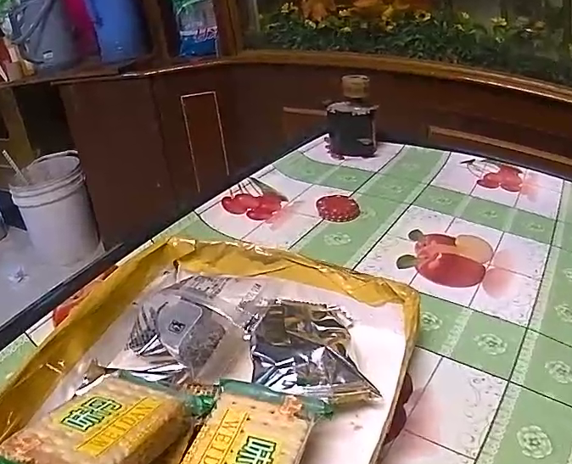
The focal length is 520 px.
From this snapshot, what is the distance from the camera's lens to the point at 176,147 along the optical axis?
154.5 cm

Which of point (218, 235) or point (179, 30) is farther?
point (179, 30)

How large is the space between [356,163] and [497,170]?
0.17 meters

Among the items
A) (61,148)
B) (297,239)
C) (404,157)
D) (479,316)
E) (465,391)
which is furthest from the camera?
(61,148)

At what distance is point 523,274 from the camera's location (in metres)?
0.40

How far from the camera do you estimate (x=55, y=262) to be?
190.7 cm

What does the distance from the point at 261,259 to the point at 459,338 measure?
5.68 inches

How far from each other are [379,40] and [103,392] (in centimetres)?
124.8

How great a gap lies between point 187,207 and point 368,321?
0.766 feet

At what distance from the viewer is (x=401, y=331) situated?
32.3 centimetres

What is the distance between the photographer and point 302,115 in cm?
144.6

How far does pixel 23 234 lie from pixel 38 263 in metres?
0.36

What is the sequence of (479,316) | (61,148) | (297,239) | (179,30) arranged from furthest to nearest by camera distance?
(61,148) > (179,30) > (297,239) > (479,316)

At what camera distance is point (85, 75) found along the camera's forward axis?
1.53 meters

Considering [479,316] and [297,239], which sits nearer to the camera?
[479,316]

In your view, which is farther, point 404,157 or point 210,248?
point 404,157

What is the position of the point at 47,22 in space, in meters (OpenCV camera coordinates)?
(-0.740, -0.758, 1.554)

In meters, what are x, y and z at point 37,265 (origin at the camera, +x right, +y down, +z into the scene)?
(-1.000, 0.108, 1.959)

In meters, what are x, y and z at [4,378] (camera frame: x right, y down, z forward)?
(-0.187, 0.094, 0.303)

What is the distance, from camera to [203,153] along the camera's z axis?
5.166 feet

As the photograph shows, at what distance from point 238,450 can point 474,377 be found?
16.7 centimetres

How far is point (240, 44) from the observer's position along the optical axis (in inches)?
57.61

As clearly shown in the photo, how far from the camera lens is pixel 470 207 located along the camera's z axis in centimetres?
50.5
